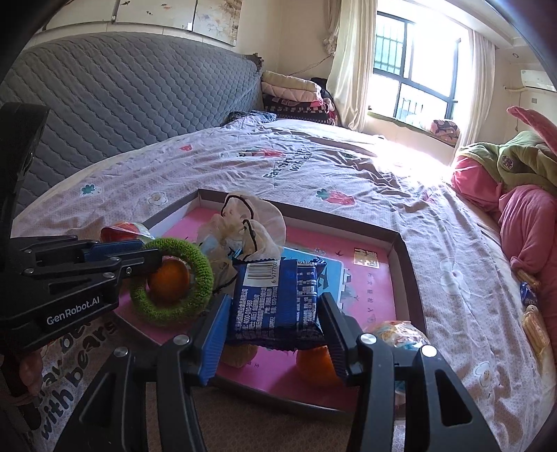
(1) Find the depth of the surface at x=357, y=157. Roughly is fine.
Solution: 0.60m
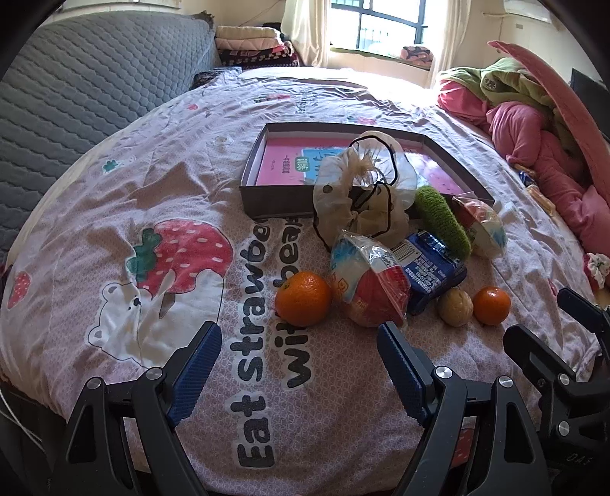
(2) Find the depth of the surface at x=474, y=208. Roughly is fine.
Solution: 0.18m
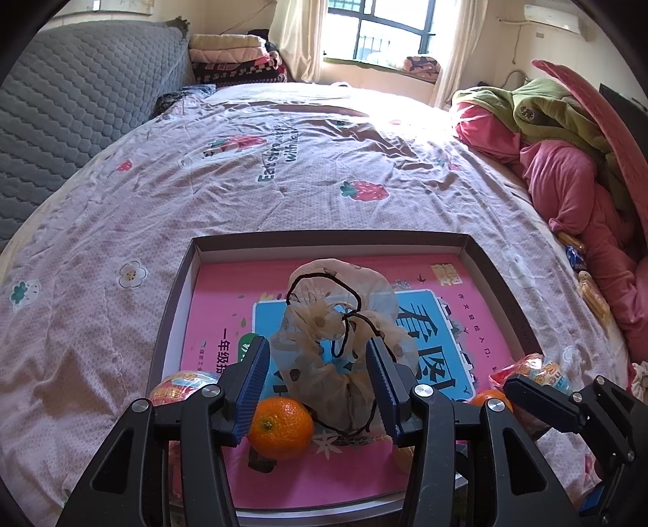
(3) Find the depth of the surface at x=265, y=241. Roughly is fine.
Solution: 0.23m
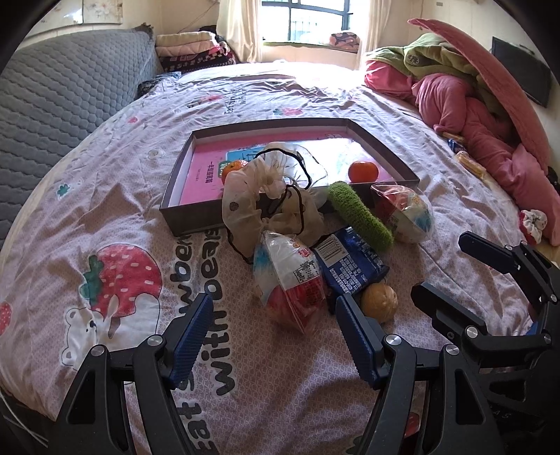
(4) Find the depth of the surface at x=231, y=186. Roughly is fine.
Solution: 0.17m
